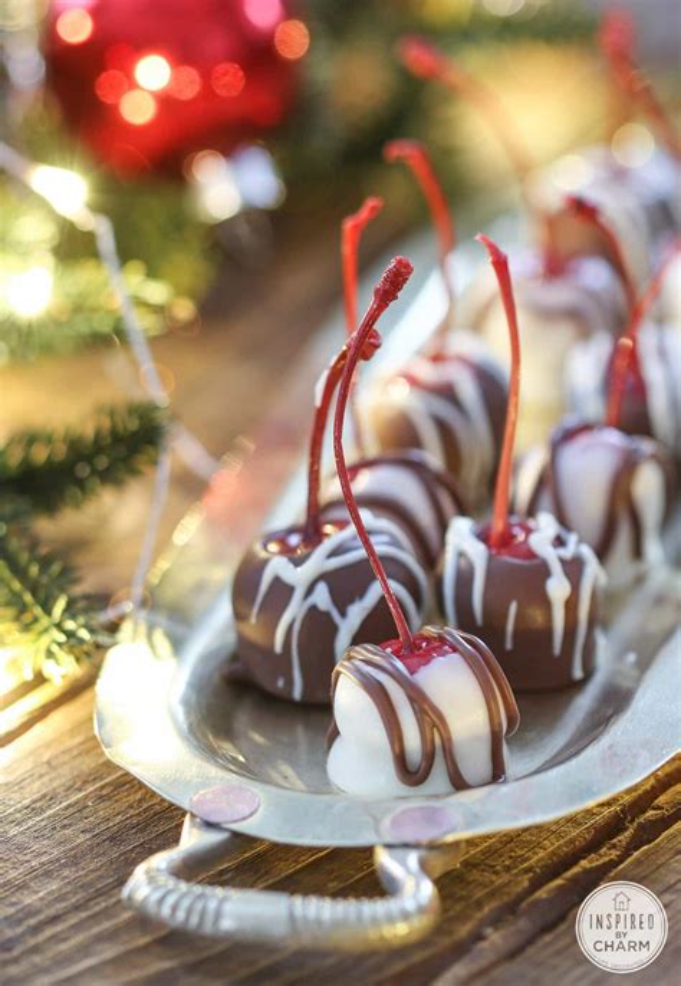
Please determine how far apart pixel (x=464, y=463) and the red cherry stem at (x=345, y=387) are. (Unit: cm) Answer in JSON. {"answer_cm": 9.1}
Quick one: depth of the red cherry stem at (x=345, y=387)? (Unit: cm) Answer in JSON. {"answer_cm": 30.4}
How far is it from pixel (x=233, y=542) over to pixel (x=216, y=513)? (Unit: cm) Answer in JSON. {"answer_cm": 1.1}
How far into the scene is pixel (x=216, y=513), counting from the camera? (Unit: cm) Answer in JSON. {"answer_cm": 38.2}
